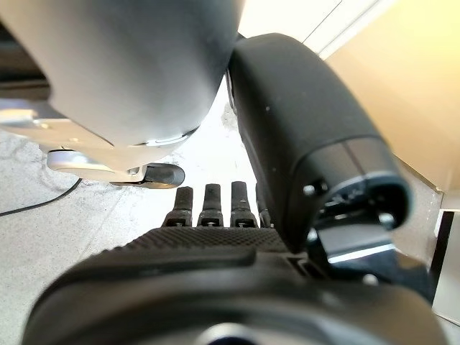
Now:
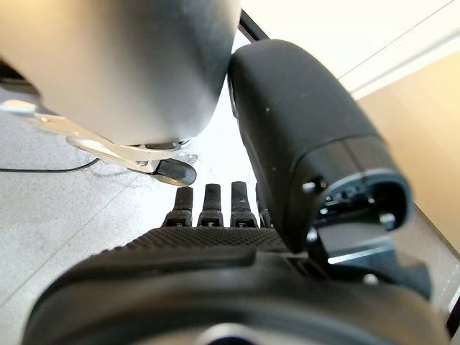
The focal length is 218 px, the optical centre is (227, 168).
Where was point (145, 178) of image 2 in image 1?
[133, 190]
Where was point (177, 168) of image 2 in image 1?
[165, 171]
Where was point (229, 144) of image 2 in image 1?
[209, 135]
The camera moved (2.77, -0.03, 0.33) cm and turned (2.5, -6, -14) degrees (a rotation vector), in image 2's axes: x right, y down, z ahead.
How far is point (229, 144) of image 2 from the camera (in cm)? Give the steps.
In image 1: (209, 135)
Lens distortion: small
With the camera's turn undone = (209, 135) rotated by (-2.5, 6, 14) degrees = (239, 144)
Parallax in x = 239 - 229 = 10 px
Pixels from centre = 239 - 227 = 12 px
Depth = (focal length * move right - pixels from centre * move ahead) / parallax = (218 * 2.77 - 12 * 0.33) / 10 = (603.86 - 3.96) / 10 = 599.9 / 10 = 60.0 cm
